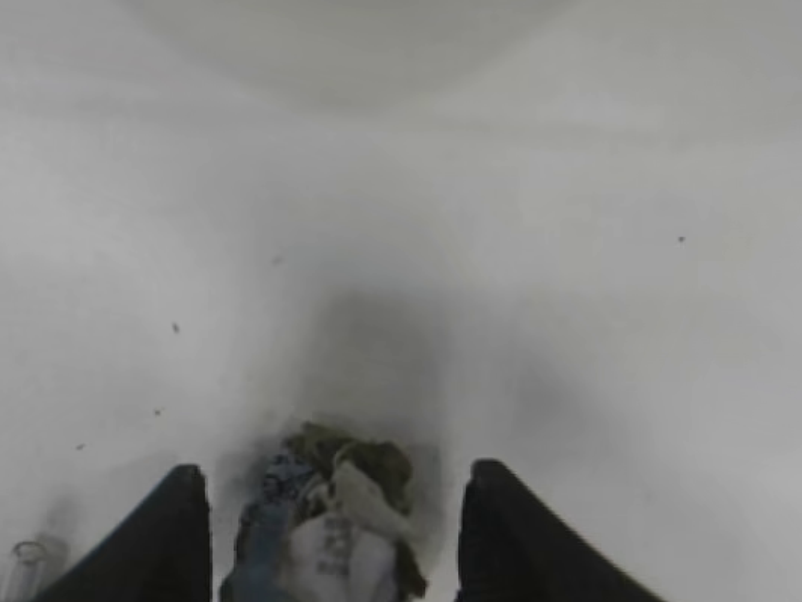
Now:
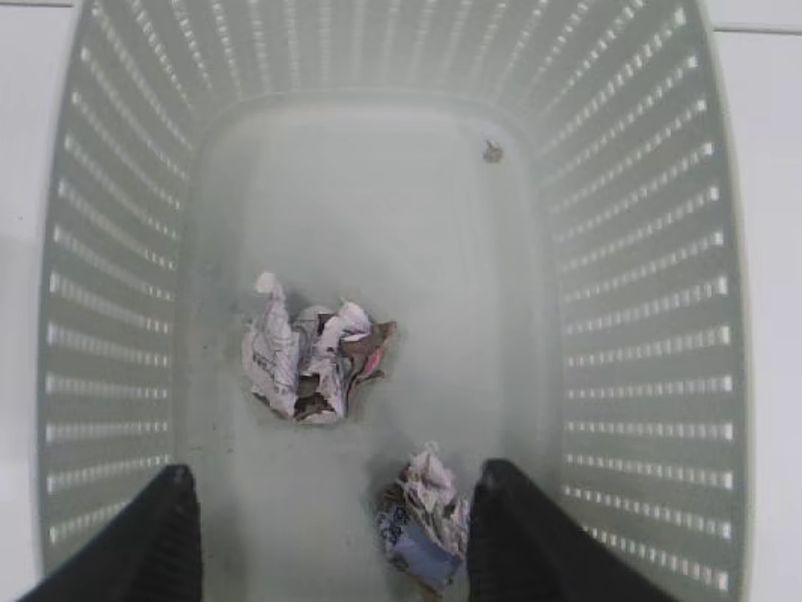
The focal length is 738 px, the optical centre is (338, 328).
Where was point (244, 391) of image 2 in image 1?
out of view
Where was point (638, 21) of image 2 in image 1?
out of view
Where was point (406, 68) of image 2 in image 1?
out of view
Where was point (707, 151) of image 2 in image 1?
out of view
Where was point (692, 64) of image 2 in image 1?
out of view
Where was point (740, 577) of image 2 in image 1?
out of view
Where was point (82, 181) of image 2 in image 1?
out of view
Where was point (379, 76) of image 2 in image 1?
out of view
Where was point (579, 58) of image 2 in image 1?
out of view
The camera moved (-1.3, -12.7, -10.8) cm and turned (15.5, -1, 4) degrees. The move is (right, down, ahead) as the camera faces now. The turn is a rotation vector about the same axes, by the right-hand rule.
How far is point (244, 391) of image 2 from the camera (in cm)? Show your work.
Match in image 1: out of view, so can't triangulate
Depth by eye ≈ 25.0 cm
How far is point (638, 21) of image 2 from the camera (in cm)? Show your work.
Match in image 1: out of view, so can't triangulate
Depth by eye ≈ 19.6 cm
